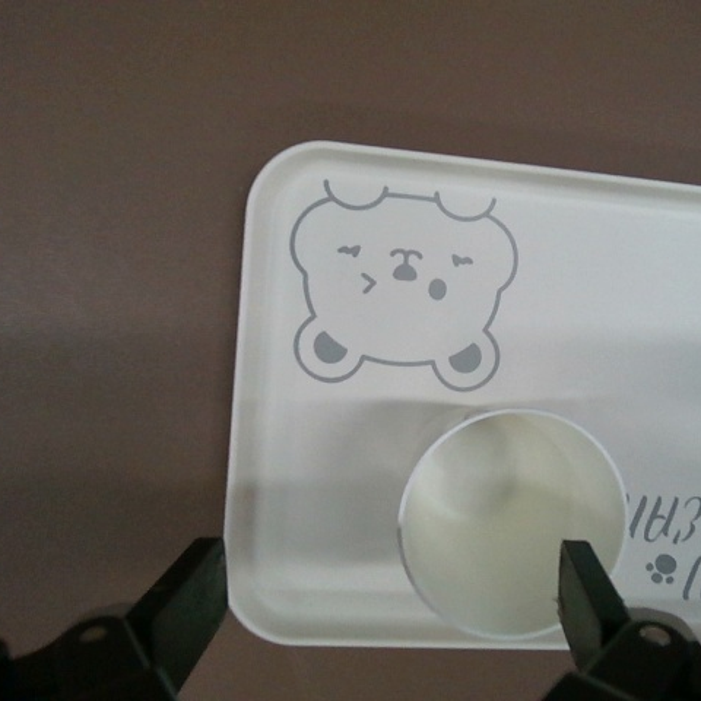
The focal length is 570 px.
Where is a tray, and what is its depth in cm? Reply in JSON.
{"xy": [657, 323], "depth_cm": 27.3}
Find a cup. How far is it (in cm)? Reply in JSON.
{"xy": [508, 526], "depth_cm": 26.0}
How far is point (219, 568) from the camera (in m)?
0.147
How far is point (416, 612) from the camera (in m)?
0.264
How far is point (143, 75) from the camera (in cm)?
24.6
